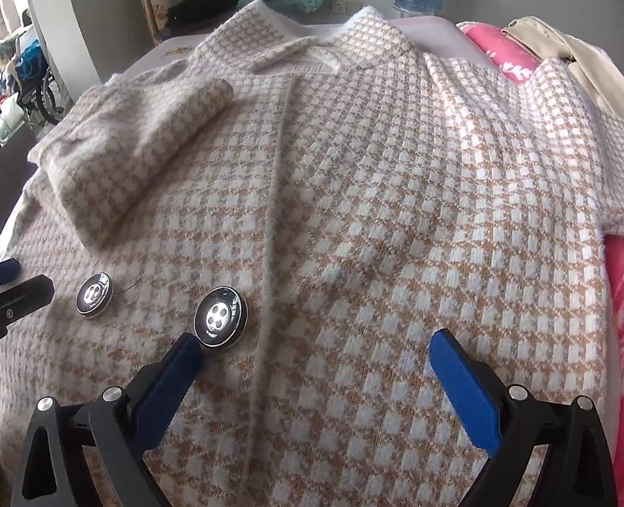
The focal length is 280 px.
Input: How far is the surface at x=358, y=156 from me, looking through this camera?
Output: around 17.4 cm
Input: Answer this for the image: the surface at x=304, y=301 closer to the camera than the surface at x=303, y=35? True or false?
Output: true
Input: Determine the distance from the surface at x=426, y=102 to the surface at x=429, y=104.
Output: around 0.4 cm
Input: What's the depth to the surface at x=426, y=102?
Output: around 20.4 cm
